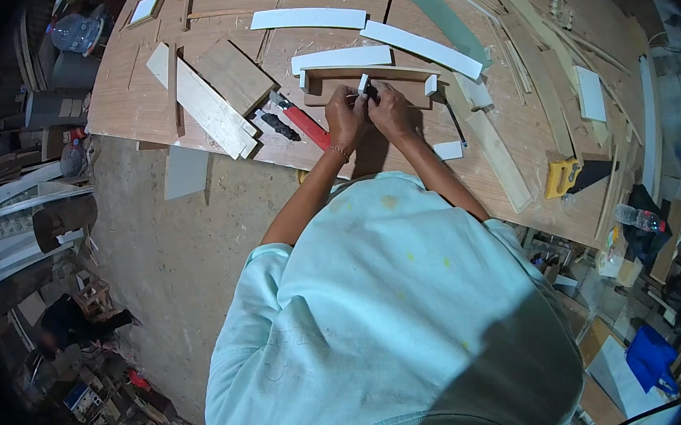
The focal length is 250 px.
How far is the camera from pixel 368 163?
1.626 ft

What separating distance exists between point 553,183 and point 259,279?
2.193ft

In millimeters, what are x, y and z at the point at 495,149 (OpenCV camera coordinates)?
(323, -133, 437)

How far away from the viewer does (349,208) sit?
31.1 cm

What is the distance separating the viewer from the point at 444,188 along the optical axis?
0.360 meters

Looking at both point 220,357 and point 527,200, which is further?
point 527,200

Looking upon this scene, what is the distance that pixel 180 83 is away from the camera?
0.466m

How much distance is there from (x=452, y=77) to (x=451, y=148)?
155 mm

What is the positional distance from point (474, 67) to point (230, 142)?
1.758 ft

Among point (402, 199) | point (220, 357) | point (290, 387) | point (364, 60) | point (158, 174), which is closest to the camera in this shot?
point (290, 387)

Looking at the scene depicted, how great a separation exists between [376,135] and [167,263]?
1.799m

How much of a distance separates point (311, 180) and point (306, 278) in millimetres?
183

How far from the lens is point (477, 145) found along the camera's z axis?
1.534ft

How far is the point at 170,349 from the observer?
1619 mm

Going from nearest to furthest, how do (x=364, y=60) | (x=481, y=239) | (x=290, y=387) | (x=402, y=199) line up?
(x=290, y=387) < (x=481, y=239) < (x=402, y=199) < (x=364, y=60)

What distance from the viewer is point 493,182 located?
18.82 inches

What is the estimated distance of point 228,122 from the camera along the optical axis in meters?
0.482

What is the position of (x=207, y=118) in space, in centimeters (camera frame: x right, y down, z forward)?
(-30.8, -21.5, 48.3)

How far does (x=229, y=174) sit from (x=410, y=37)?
4.010ft

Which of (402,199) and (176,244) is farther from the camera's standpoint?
(176,244)

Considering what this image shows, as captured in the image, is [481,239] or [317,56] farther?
[317,56]

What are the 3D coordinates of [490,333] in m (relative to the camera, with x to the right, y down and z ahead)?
(0.124, 0.103, 0.163)

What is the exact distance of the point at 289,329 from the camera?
7.57 inches
